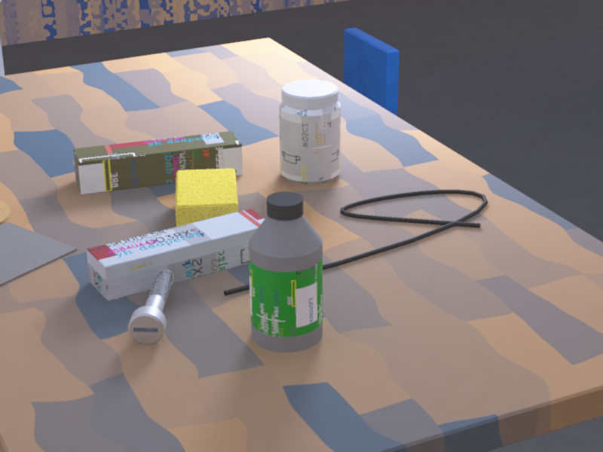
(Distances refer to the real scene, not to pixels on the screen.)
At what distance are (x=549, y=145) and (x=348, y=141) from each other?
1825 millimetres

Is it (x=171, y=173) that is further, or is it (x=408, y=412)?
(x=171, y=173)

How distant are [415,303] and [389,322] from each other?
0.136 ft

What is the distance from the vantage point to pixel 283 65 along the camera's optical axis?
1.747 meters

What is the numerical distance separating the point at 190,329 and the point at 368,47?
1.734 meters

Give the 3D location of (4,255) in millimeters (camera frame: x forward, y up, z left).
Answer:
(1202, -28, 287)

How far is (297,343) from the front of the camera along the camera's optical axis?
3.393ft

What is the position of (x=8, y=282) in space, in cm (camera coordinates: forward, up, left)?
(115.4, -5.2, 27.2)

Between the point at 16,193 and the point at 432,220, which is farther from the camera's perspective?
the point at 16,193

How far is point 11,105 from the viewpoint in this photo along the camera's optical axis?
1.606 metres

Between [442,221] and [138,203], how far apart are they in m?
0.321

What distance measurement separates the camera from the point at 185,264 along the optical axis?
1.149 meters

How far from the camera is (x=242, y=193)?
1.339 meters

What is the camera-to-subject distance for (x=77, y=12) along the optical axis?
13.516 ft

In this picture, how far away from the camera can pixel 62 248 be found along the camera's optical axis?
1.215 metres

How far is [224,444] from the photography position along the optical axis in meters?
0.917

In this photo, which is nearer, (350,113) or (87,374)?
(87,374)

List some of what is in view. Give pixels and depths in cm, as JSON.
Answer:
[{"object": "sponge", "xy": [205, 194], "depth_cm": 124.5}]
